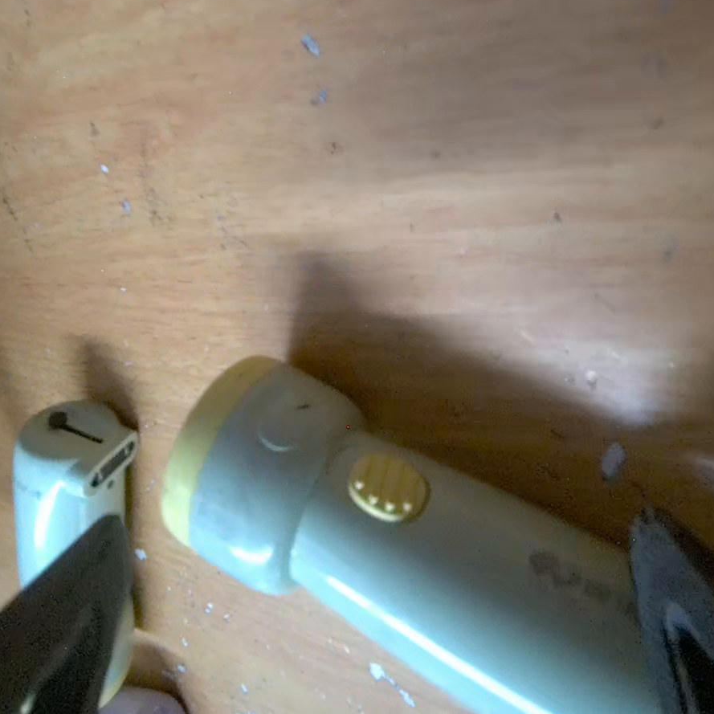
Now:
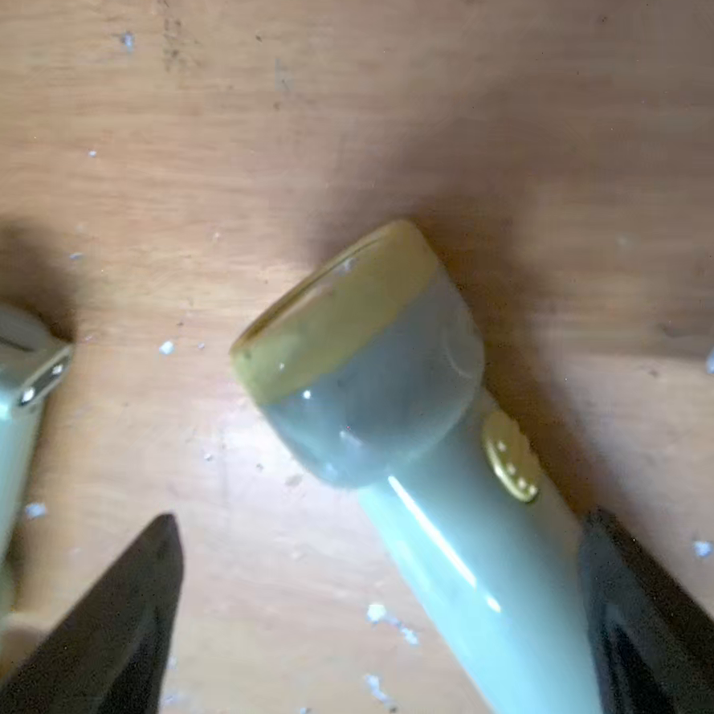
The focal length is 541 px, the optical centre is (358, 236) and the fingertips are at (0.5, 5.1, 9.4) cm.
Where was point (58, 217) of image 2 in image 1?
[113, 336]
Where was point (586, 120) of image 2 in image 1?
[443, 242]
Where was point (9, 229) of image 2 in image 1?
[88, 345]
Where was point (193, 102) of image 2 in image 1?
[172, 248]
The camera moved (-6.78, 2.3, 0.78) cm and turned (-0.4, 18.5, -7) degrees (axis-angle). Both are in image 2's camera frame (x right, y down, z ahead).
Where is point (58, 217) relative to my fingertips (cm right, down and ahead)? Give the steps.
Match in image 1: (113, 336)
Lens distortion: small
Without the rotation = (113, 336) rotated by (0.4, -18.5, 7) degrees = (-157, 306)
Parallax in x = -157 - 58 = -215 px
Pixels from centre = -157 - 358 = -515 px
Depth = (focal length × move right - pixels from centre × move ahead) / parallax = (541 × (-6.78) - (-515) × 0.78) / (-215) = (-3667.98 - (-401.7)) / (-215) = -3266.28 / (-215) = 15.2 cm
Right of the camera = (x - centre x) × depth / focal length = (58 - 358) × 15.2 / 541 = -8.4 cm
Down from the camera = (y - centre y) × depth / focal length = (217 - 236) × 15.2 / 541 = -0.5 cm
Offset = (right, down, depth) - fingertips = (-8.4, -0.5, 15.2) - (0.5, 5.1, 9.4) = (-8.9, -5.6, 5.8) cm
Between the fingers? no
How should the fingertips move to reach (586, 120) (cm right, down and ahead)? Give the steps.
Match in image 1: (443, 242)
Lens distortion: small
Without the rotation = (443, 242) rotated by (0.4, -18.5, 7) degrees = (266, 238)
Parallax in x = 266 - 586 = -320 px
Pixels from centre = 266 - 358 = -92 px
Depth = (focal length × move right - pixels from centre × move ahead) / parallax = (541 × (-6.78) - (-92) × 0.78) / (-320) = (-3667.98 - (-71.76)) / (-320) = -3596.22 / (-320) = 11.2 cm
Right of the camera = (x - centre x) × depth / focal length = (586 - 358) × 11.2 / 541 = 4.7 cm
Down from the camera = (y - centre y) × depth / focal length = (120 - 236) × 11.2 / 541 = -2.4 cm
Offset = (right, down, depth) - fingertips = (4.7, -2.4, 11.2) - (0.5, 5.1, 9.4) = (4.2, -7.5, 1.8) cm
Between the fingers? no
